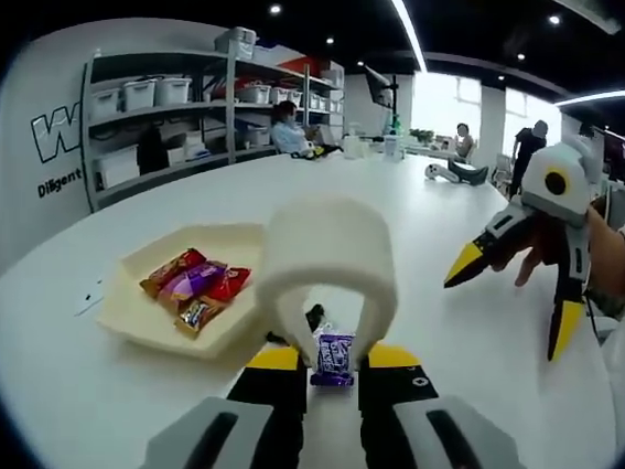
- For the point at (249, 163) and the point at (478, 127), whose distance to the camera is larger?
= point at (478, 127)
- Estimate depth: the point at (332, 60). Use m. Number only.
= 4.04
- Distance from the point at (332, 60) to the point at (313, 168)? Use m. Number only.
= 4.79
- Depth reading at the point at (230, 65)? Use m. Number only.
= 1.81
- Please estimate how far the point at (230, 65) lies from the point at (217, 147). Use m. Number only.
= 1.06
